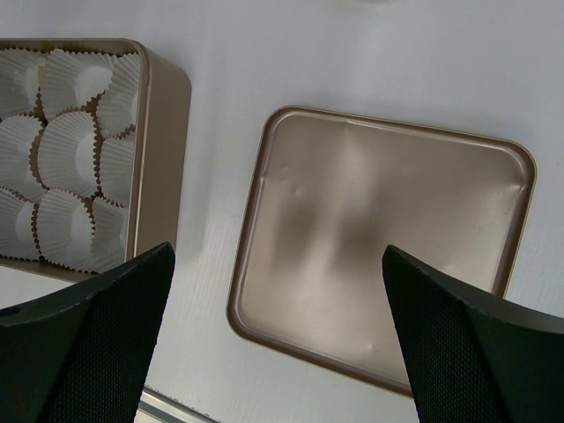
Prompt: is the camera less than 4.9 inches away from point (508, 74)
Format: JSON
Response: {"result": false}

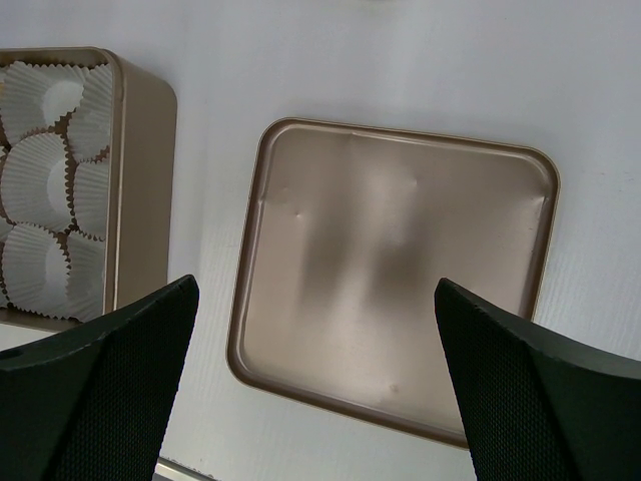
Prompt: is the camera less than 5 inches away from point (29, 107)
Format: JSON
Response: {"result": false}

